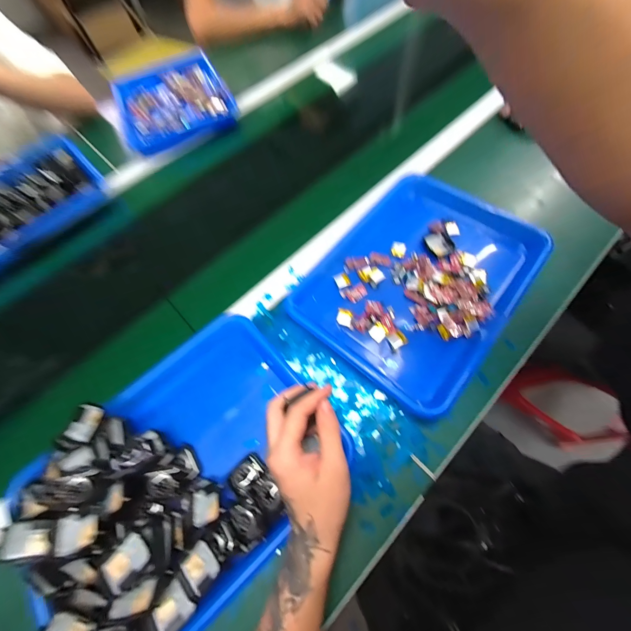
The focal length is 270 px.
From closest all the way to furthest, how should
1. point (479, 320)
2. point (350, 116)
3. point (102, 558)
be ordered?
point (102, 558), point (479, 320), point (350, 116)

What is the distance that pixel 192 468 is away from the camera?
31.3cm

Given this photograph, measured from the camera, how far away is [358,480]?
310 millimetres

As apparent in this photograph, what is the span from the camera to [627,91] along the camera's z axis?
0.153 metres

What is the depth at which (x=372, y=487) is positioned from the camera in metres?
0.303

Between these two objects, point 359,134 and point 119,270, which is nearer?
point 119,270

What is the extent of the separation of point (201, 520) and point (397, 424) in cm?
24.2

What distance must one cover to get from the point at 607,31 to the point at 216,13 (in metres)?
1.025

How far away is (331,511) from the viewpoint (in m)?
0.225

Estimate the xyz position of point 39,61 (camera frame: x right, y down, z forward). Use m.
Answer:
(-0.604, -0.556, 0.593)

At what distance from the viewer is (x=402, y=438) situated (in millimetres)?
322

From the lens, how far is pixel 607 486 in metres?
0.241

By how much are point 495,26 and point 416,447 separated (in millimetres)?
355

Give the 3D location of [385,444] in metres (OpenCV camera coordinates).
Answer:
(0.083, 0.153, 0.321)

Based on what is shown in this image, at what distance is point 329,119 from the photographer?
3.611 ft

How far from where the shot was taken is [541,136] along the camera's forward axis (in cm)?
18.9

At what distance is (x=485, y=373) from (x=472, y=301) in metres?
0.096

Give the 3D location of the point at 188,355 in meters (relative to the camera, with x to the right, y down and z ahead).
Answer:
(-0.170, 0.053, 0.362)

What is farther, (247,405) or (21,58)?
(21,58)

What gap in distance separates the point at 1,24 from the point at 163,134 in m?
0.353

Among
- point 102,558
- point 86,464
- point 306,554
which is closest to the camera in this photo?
point 306,554

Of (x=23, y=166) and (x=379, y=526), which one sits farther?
(x=23, y=166)

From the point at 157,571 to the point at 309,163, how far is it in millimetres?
1320
